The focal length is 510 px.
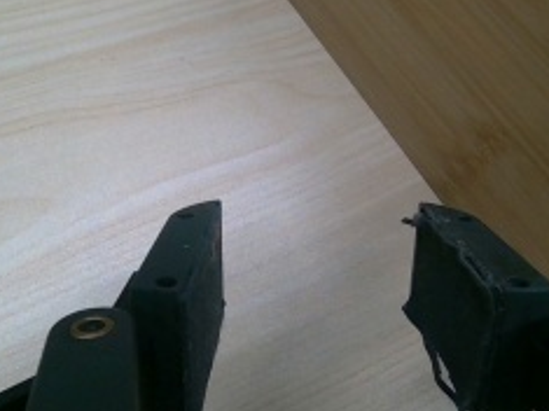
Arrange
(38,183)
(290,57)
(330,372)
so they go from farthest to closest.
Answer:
(290,57) > (38,183) > (330,372)

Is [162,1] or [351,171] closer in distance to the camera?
[351,171]

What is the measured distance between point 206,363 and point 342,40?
12.1cm

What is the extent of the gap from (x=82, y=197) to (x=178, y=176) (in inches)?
1.09

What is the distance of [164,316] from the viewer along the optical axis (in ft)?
0.24

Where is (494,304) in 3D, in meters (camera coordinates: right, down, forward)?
(0.031, 0.014, 0.071)

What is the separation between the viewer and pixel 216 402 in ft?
0.39

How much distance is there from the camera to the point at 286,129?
0.16 m

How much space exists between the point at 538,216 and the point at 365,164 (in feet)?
0.18

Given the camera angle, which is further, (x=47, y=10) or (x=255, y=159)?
(x=47, y=10)

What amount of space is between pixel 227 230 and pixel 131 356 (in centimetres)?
8.0

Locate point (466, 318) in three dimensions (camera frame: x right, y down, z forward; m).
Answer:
(0.030, 0.018, 0.079)

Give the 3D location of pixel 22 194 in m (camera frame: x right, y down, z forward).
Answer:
(-0.072, -0.003, 0.144)

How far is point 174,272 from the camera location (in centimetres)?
7.7

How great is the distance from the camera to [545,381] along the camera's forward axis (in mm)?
71

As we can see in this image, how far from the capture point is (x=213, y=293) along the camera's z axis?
9.1 cm

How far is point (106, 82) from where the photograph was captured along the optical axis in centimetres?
16.7

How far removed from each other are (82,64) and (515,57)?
0.13m

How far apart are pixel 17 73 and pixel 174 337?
132 mm

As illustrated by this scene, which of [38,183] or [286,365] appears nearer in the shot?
[286,365]

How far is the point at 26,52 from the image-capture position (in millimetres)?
171

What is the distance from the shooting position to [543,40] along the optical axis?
9.9cm

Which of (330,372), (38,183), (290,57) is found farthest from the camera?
(290,57)
